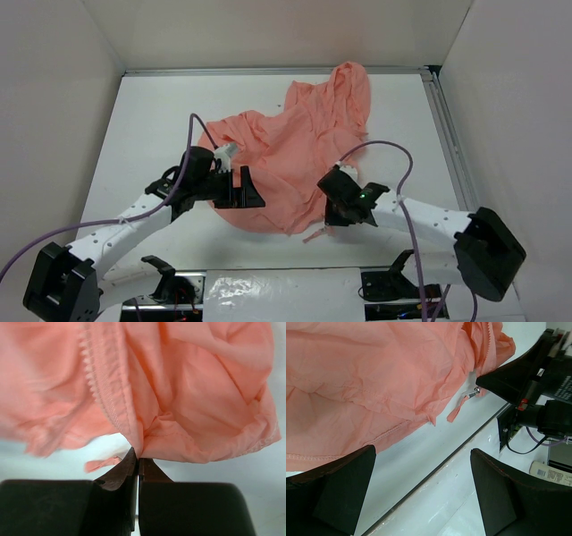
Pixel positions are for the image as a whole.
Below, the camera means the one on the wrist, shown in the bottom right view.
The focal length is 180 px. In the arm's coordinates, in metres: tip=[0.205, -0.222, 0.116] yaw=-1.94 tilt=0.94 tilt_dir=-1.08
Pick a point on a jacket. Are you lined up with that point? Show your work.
Jacket: at (375, 375)
Where the gripper would land if lowered straight down: (371, 429)
Error right in the picture: about 0.006 m
Error up in the picture: about 0.067 m
Picture right, in the arm's axes = (cos(yaw), sin(yaw)) = (cos(-1.94), sin(-1.94)) = (-0.361, -0.933)
Picture up, in the arm's axes = (-sin(yaw), cos(yaw)) = (0.933, -0.361)
Move = error right * picture right + error up * picture up = 0.006 * (-0.361, -0.933) + 0.067 * (0.933, -0.361) = (0.060, -0.030) m
New position = tip + move = (0.205, -0.222) + (0.060, -0.030) = (0.265, -0.252) m
Length of the move = sqrt(0.060^2 + (-0.030)^2) = 0.067 m
Lined up (within 0.02 m)? 0.067 >= 0.02, so no
